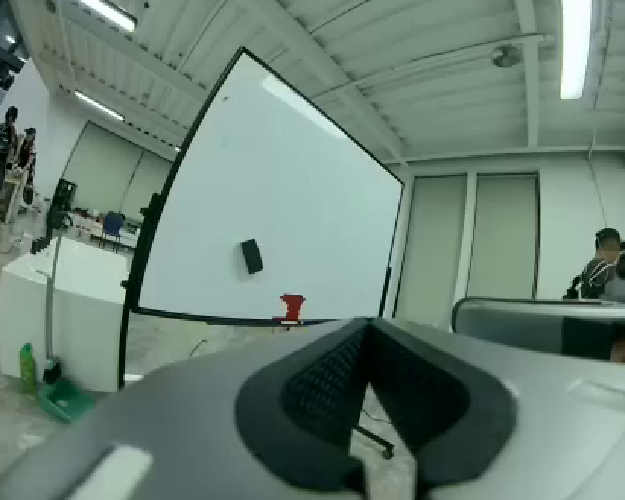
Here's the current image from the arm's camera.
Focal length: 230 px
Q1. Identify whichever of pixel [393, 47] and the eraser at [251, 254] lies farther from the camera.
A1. pixel [393, 47]

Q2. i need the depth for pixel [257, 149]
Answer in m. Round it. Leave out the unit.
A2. 0.72

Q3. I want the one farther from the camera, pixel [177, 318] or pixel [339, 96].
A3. pixel [339, 96]

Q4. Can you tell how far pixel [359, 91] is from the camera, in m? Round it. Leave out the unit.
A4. 1.89

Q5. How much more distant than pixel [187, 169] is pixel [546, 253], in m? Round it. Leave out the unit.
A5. 0.87

